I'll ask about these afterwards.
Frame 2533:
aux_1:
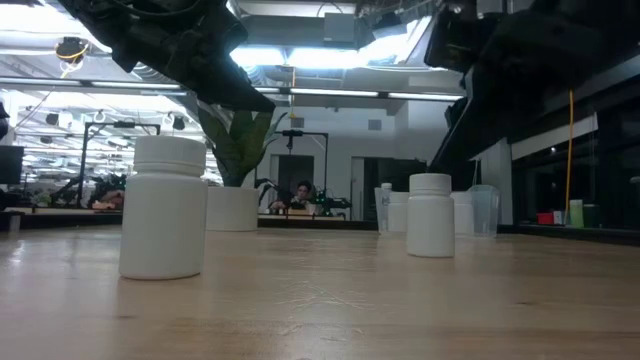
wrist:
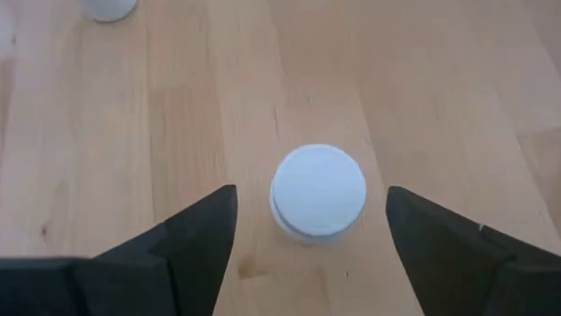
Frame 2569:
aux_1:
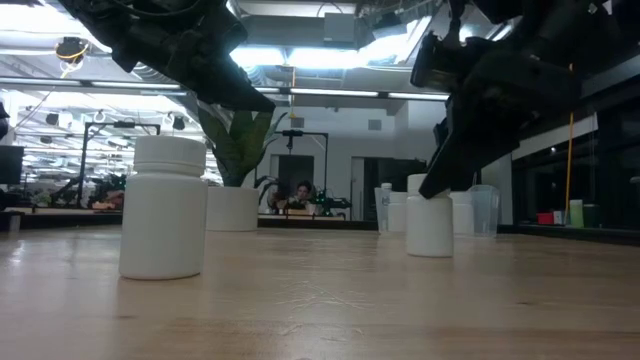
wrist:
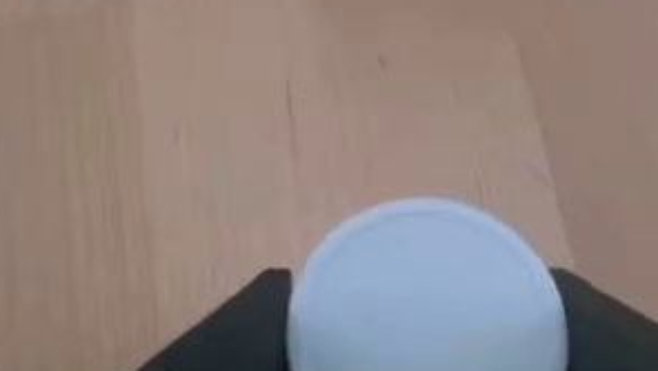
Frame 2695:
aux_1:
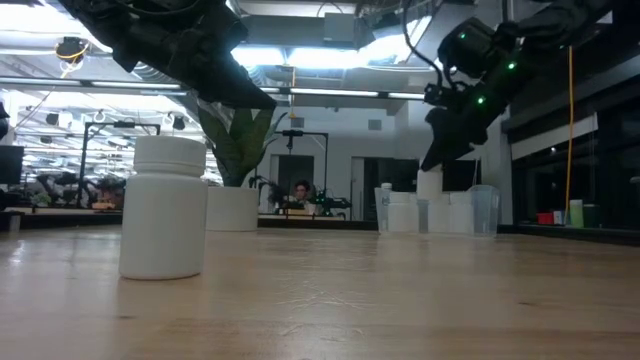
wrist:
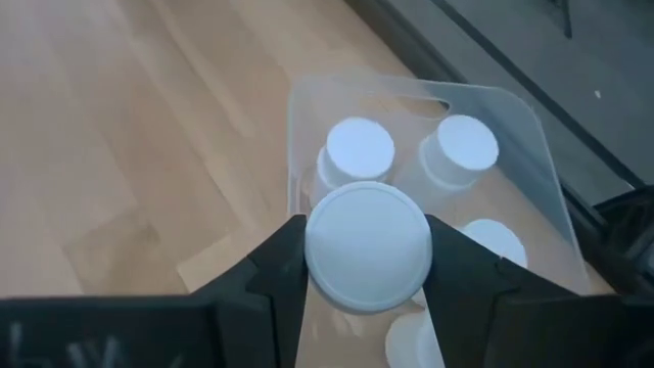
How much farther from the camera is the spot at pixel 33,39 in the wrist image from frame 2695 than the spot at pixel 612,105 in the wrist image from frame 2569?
7.4 cm

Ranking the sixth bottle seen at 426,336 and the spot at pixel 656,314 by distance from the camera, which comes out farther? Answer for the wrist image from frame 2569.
the spot at pixel 656,314

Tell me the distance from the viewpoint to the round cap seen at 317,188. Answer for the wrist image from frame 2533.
10.6 cm

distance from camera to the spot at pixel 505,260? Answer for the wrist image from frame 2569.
8.8 cm

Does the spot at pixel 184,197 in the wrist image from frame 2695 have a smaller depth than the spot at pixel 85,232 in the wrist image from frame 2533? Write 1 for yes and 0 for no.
0

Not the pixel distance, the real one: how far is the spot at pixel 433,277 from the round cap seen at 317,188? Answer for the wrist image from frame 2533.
4.4 cm

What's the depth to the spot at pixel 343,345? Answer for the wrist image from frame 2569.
8.5 cm

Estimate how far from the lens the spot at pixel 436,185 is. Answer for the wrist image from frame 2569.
16.7 cm

